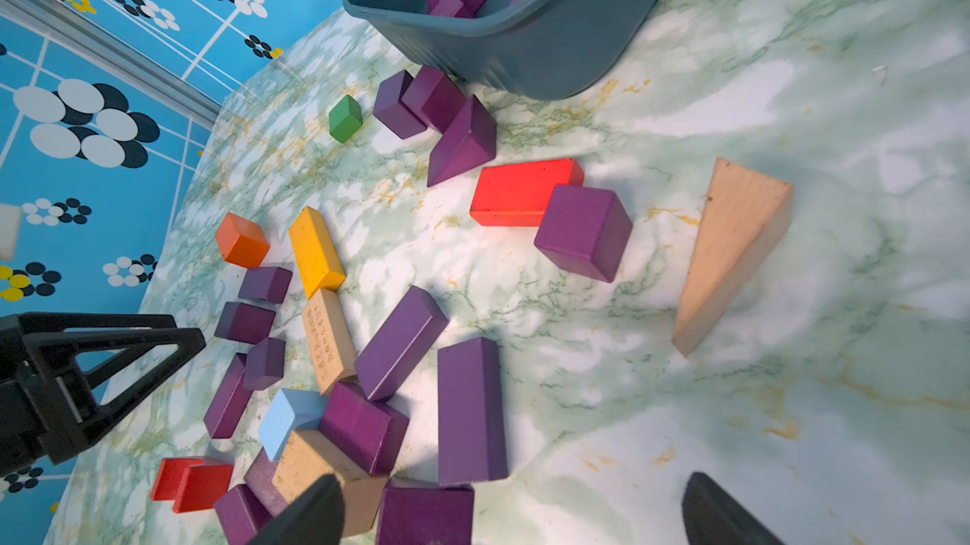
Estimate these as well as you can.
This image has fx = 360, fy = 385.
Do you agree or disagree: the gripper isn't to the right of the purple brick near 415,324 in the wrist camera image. disagree
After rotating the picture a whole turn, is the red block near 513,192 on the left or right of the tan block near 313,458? right
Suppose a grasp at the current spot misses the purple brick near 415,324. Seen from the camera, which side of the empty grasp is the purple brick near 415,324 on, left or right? left
